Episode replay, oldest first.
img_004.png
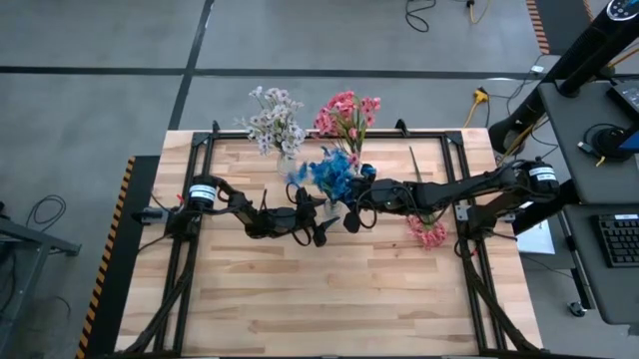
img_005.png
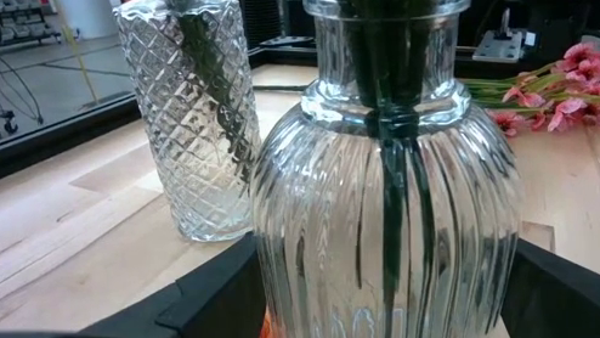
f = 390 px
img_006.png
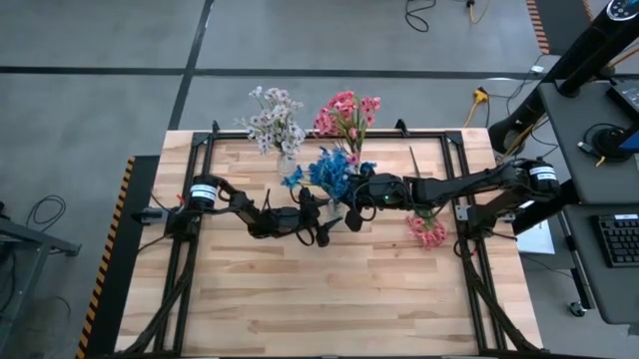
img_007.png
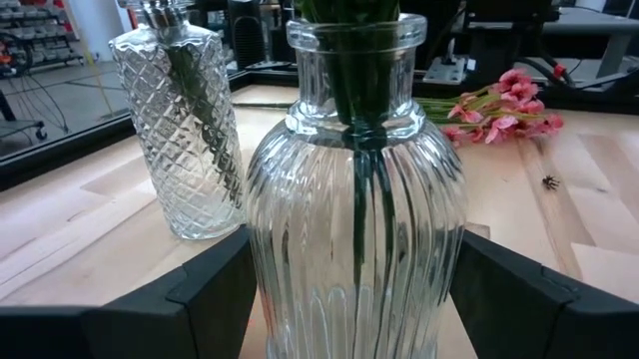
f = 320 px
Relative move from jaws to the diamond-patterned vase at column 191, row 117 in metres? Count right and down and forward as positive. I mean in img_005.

-0.081, -0.021, 0.082

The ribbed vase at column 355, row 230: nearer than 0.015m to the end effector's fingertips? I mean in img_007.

no

